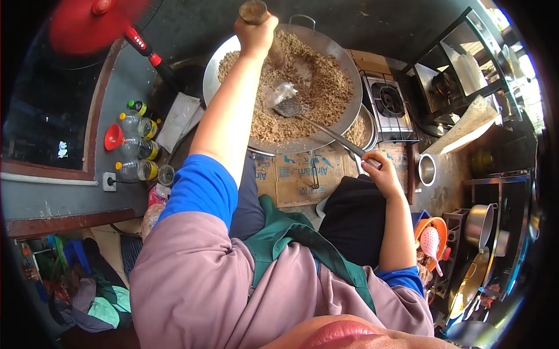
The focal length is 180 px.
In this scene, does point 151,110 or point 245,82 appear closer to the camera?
point 245,82

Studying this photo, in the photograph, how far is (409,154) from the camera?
88.0 cm

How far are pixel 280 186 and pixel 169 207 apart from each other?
26.96 inches

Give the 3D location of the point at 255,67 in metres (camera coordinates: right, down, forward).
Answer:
(-0.036, -0.185, 0.275)

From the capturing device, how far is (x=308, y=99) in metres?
0.72

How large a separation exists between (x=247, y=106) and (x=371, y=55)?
122.5cm

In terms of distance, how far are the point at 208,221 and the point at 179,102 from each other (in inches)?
33.89

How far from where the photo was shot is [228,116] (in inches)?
10.86

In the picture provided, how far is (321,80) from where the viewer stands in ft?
2.13

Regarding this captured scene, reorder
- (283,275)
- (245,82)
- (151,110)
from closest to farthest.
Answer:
1. (283,275)
2. (245,82)
3. (151,110)

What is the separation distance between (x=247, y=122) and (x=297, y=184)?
0.58m

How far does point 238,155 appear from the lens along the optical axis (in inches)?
12.17

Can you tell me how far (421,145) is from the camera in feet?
3.06

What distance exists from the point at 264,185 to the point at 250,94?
0.60m

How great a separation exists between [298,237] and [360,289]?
13.5cm

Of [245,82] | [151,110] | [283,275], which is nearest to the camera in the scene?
[283,275]

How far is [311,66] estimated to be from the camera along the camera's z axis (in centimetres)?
70.1

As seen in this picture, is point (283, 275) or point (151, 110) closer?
point (283, 275)

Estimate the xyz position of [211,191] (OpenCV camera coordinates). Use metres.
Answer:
(-0.082, 0.023, 0.221)

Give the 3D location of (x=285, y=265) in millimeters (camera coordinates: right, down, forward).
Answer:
(13, 116, 204)

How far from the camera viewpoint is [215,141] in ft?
0.90

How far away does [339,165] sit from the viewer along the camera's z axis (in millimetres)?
878

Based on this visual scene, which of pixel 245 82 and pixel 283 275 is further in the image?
pixel 245 82
